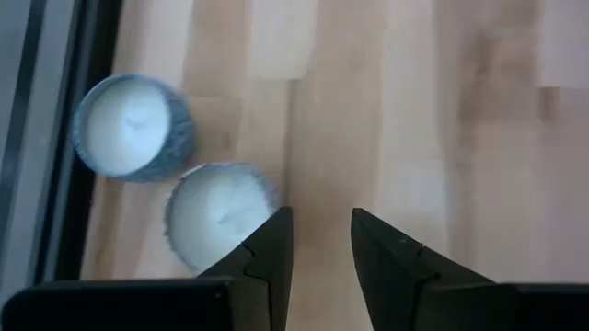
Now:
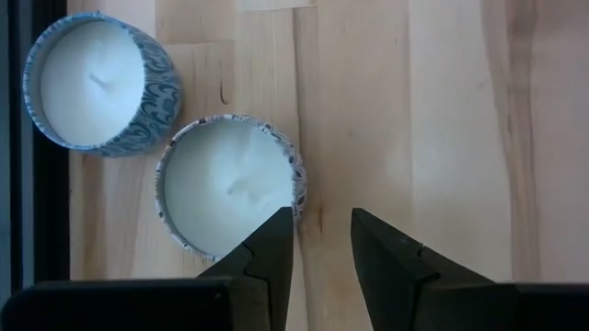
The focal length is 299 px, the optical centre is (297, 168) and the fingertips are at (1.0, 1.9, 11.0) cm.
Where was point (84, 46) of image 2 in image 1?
[123, 98]
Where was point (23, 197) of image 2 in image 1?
[56, 205]
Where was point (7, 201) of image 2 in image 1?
[45, 207]
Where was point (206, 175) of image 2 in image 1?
[204, 207]
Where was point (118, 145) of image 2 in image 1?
[138, 175]
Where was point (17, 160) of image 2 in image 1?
[56, 175]
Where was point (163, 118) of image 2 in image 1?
[176, 157]
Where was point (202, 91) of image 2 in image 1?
[210, 139]
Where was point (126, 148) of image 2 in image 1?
[143, 178]
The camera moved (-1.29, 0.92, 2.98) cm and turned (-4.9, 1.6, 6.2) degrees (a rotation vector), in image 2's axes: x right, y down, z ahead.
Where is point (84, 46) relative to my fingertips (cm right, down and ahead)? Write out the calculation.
In image 1: (123, 98)
Lens distortion: small
Corrected for the turn = (123, 98) rotated by (4.9, -1.6, -6.2) degrees = (99, 90)
Shift in y = 90 - 46 = 44 px
Pixels from centre = 90 - 168 = -78 px
Depth = (focal length · move down - pixels from centre · move ahead) / shift = (299 · 0.92 - (-78) · 2.98) / 44 = (275.08 - (-232.44)) / 44 = 507.52 / 44 = 11.5 cm
Right of the camera ≈ -8.3 cm
Down from the camera ≈ -4.8 cm
Offset = (right, down, depth) - fingertips = (-8.3, -4.8, 11.5) - (1.0, 1.9, 11.0) = (-9.3, -6.7, 0.5) cm
Between the fingers? no
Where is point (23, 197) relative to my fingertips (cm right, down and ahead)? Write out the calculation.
In image 1: (56, 205)
Lens distortion: small
Corrected for the turn = (56, 205) rotated by (4.9, -1.6, -6.2) degrees = (49, 206)
Shift in x = 49 - 23 = 26 px
Pixels from centre = 49 - 297 = -248 px
Depth = (focal length · move right - pixels from centre · move ahead) / shift = (299 · (-1.29) - (-248) · 2.98) / 26 = (-385.71 - (-739.04)) / 26 = 353.33 / 26 = 13.6 cm
Right of the camera = (x - centre x) · depth / focal length = (23 - 297) · 13.6 / 299 = -12.5 cm
Down from the camera = (y - centre y) · depth / focal length = (197 - 168) · 13.6 / 299 = 1.3 cm
Offset = (right, down, depth) - fingertips = (-12.5, 1.3, 13.6) - (1.0, 1.9, 11.0) = (-13.5, -0.6, 2.6) cm
Between the fingers? no
